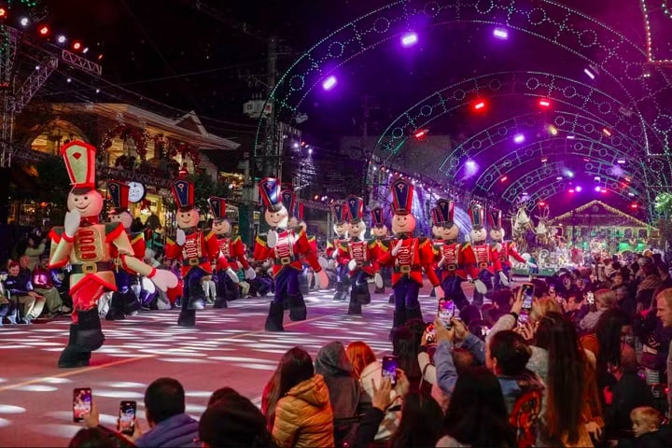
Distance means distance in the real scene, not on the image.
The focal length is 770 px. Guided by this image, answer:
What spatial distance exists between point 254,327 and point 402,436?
11.5 metres

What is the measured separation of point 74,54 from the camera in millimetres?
22406

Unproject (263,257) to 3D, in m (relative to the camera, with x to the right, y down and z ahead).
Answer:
(-1.45, 0.66, 15.41)

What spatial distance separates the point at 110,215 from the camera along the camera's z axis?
14445mm

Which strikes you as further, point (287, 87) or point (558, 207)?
point (558, 207)

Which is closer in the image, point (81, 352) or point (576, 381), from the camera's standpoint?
point (576, 381)

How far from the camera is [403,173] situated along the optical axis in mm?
41531

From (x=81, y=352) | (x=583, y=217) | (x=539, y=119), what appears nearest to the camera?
(x=81, y=352)

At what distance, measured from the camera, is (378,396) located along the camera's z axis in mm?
4824

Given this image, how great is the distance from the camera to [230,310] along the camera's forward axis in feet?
64.2

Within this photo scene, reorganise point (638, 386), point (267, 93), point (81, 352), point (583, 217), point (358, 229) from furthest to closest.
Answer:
point (583, 217) → point (267, 93) → point (358, 229) → point (81, 352) → point (638, 386)

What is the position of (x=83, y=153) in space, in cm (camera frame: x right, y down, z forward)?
(-332, -93, 1013)

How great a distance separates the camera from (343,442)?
220 inches

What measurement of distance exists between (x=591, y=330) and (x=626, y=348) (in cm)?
171

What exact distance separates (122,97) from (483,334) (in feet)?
78.1

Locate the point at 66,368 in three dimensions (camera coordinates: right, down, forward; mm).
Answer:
(-3476, 1862, 9945)

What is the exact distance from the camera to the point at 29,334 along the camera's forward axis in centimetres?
1353

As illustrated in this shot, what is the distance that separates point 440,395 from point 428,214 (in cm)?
3655

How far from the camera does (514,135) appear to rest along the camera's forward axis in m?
37.4

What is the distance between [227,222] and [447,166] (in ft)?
114

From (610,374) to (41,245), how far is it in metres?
13.7

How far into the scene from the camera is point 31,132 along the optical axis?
79.6 feet
